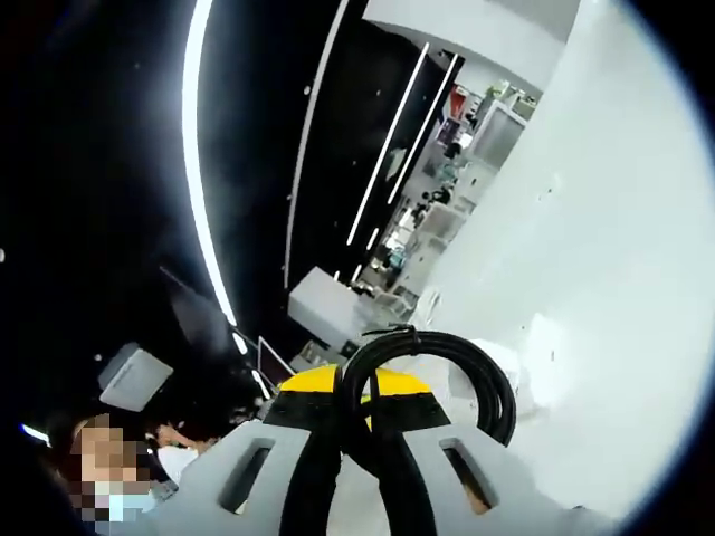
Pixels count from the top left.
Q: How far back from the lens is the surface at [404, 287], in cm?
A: 323.8
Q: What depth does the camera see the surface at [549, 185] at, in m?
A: 0.315
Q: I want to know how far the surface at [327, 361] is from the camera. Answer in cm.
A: 521.3
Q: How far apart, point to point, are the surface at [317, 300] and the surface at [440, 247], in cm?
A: 312.0
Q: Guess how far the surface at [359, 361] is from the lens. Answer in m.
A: 0.101
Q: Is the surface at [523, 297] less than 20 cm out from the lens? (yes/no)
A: No
